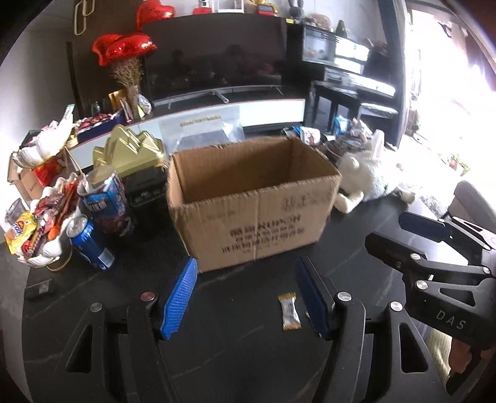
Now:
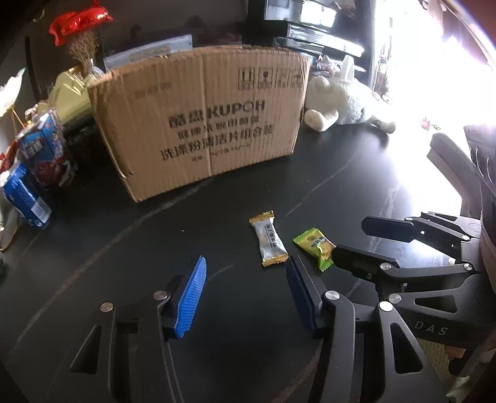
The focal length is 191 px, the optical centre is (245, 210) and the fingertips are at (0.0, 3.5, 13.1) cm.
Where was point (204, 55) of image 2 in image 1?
[260, 193]
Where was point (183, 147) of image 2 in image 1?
[238, 245]
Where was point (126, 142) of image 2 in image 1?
[198, 243]
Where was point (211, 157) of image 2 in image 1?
[256, 250]
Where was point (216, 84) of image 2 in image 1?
[266, 210]
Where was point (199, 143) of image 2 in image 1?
[249, 243]
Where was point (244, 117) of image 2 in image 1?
[283, 226]
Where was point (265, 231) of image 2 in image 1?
[288, 307]
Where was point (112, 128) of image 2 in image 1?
[188, 234]
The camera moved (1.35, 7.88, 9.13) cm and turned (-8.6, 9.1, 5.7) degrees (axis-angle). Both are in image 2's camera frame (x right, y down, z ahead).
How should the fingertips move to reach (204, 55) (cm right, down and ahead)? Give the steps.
In image 1: (260, 193)
Lens distortion: too large to triangulate
Depth by eye ≈ 11.8 cm
Right of the camera ≈ -3.5 cm
Down from the camera ≈ -13.1 cm
Offset = (right, down, depth) − fingertips = (-3.5, -13.1, 11.8) − (0.0, 3.5, 13.1) = (-3.5, -16.6, -1.3) cm
Between the fingers? no
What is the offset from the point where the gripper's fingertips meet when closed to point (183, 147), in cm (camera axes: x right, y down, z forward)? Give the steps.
In image 1: (238, 245)
Lens distortion: too large to triangulate
Depth by eye ≈ 18.3 cm
Right of the camera ≈ -6.4 cm
Down from the camera ≈ -6.6 cm
Offset = (right, down, depth) − fingertips = (-6.4, -6.6, 18.3) − (0.0, 3.5, 13.1) = (-6.4, -10.1, 5.2) cm
Between the fingers? no
